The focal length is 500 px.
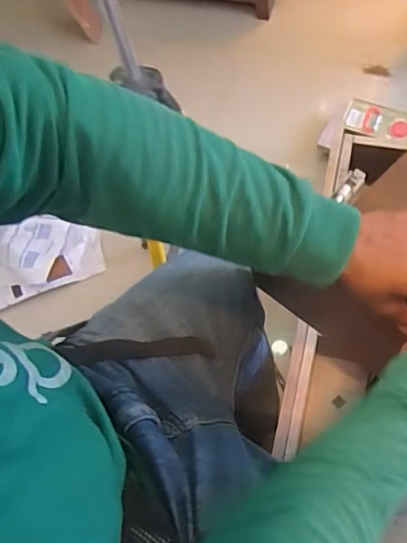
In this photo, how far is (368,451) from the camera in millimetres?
311

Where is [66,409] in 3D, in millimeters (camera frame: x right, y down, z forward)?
(-111, 115, 419)

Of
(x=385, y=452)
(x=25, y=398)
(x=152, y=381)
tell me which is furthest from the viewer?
(x=152, y=381)

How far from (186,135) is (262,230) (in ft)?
0.277

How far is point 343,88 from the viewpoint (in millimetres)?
1695

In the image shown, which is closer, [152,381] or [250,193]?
[250,193]

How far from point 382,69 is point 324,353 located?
3.323 ft

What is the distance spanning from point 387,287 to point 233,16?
1.625 meters

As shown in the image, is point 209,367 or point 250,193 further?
point 209,367

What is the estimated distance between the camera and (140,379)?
0.528 metres

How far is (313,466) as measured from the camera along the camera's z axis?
308mm

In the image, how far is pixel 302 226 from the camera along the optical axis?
1.340ft

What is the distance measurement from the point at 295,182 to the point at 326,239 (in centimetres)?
5.0

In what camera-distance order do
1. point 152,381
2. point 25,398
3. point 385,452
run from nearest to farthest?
point 385,452, point 25,398, point 152,381

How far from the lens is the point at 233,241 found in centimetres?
42.4

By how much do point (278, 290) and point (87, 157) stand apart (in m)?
0.488

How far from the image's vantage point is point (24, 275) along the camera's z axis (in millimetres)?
1378

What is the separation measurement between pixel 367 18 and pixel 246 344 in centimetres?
146.4

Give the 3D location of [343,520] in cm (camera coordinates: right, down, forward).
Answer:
(8.4, 14.9, 27.0)

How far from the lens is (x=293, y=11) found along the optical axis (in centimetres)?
180.5

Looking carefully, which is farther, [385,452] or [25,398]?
[25,398]

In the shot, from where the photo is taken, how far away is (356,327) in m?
0.754

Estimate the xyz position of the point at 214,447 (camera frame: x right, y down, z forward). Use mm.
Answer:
(10, 172, 470)
